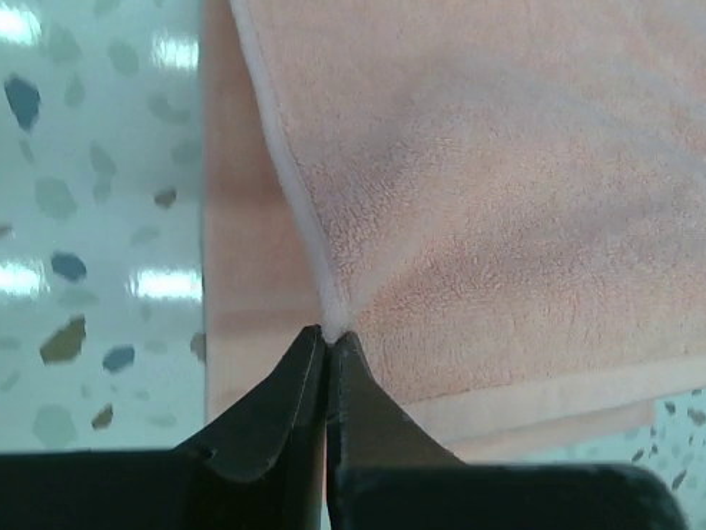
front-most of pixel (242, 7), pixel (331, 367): pixel (331, 367)
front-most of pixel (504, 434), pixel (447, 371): pixel (447, 371)
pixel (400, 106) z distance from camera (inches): 10.2
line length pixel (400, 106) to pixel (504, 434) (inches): 9.6
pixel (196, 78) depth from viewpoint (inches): 10.1
